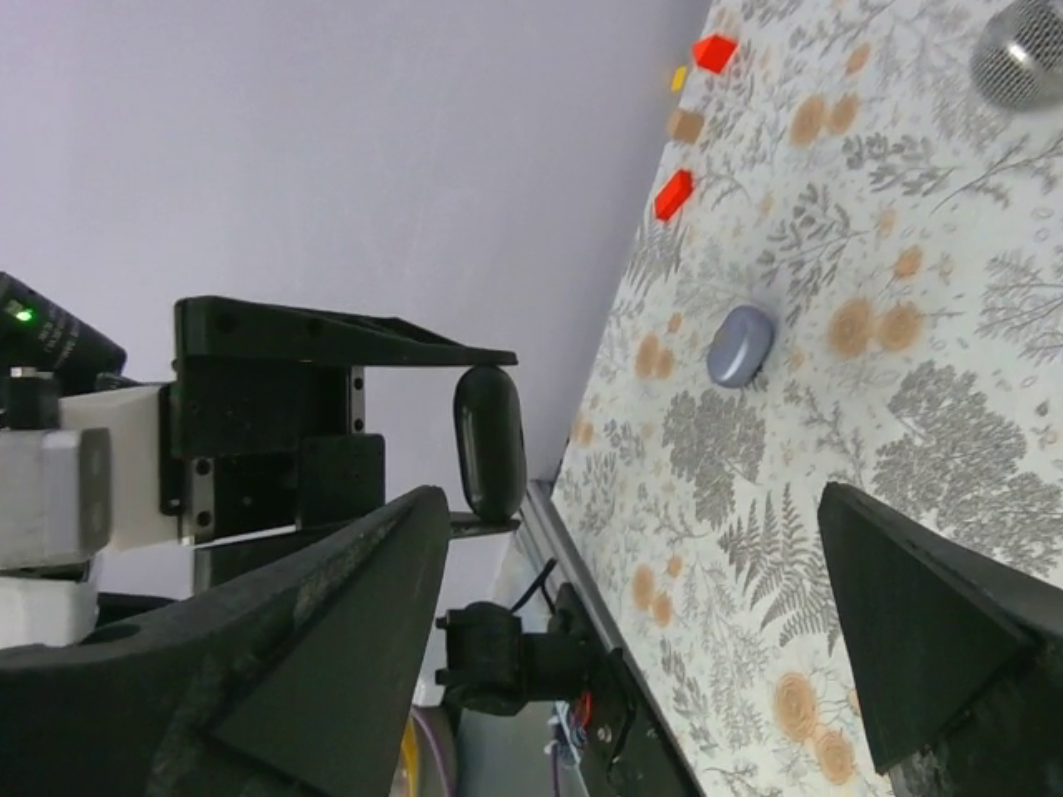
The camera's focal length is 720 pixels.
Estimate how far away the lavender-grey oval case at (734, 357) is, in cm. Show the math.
Actual size ≈ 6.1 cm
Endpoints: (721, 384), (758, 309)
Size in pixels = √((758 − 721)² + (384 − 309)²) = 84 px
Depth = focal length × actual size / size in pixels = 720 × 6.1 / 84 = 52.3 cm
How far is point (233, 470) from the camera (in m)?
0.291
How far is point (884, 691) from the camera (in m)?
0.111
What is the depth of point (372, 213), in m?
0.764
